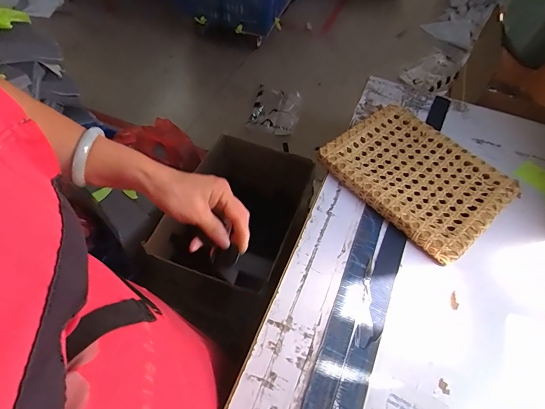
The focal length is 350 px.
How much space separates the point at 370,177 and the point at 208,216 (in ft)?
1.213

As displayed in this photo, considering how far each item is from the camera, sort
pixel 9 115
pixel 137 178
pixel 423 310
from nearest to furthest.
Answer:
pixel 9 115 → pixel 137 178 → pixel 423 310

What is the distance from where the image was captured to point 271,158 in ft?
3.967

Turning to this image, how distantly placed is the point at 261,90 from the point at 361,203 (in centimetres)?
140.3

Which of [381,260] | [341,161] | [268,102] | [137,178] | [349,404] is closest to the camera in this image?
[137,178]

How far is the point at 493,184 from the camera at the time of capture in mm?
672

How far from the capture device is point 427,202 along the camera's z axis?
645 millimetres

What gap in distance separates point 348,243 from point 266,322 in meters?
0.200

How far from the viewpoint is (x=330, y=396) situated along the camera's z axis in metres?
0.465

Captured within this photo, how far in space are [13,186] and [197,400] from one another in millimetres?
318

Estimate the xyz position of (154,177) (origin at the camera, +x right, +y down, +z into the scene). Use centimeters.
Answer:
(-13.2, -3.0, 38.7)

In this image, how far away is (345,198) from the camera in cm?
66.4

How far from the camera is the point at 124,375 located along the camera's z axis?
25.8 cm

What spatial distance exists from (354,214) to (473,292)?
0.743 feet

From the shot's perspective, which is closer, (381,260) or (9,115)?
(9,115)

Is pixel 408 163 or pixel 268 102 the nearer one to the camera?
pixel 408 163

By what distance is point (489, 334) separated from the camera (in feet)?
1.719

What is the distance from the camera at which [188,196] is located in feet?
1.290

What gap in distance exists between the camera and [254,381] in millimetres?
471

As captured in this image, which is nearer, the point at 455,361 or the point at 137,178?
the point at 137,178

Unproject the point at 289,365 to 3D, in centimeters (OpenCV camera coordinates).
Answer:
(2.3, 22.4, 48.4)

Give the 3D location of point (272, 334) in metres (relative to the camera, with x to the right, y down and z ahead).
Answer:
(-0.001, 0.190, 0.506)

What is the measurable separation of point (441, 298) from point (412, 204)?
171 mm
